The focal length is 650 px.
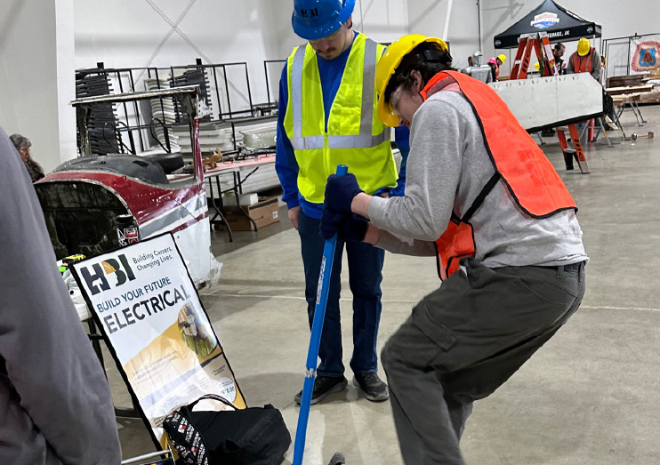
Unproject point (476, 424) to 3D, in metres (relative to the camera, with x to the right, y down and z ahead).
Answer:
(0.72, 0.94, 3.18)

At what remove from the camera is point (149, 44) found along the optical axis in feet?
35.6

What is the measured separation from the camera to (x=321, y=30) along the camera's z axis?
122 inches

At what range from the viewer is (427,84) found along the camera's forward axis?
87.3 inches

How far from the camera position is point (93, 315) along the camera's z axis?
2.88m

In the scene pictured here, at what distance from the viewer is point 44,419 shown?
979 millimetres

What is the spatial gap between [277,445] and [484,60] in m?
25.5

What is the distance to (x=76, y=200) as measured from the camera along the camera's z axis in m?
4.14

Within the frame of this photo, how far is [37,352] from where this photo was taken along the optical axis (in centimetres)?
95

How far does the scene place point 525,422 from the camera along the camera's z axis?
3140mm

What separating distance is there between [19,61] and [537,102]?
6.97 m

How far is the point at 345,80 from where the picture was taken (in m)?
3.24

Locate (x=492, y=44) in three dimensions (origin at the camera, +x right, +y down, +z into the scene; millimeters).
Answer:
(6593, -7614, 26609)

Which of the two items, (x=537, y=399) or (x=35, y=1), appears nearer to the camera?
(x=537, y=399)

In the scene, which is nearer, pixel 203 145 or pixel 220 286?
pixel 220 286

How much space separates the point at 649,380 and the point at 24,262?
3.37 meters

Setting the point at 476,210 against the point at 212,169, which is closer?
the point at 476,210

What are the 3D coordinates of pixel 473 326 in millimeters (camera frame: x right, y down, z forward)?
(455, 299, 2055)

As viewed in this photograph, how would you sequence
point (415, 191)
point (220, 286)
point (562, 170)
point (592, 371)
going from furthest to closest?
point (562, 170) → point (220, 286) → point (592, 371) → point (415, 191)

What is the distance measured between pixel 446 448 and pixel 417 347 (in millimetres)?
336

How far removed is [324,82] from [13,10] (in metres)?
5.61

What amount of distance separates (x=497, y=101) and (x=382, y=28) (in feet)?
53.3

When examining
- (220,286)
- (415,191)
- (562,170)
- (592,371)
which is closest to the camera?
(415,191)
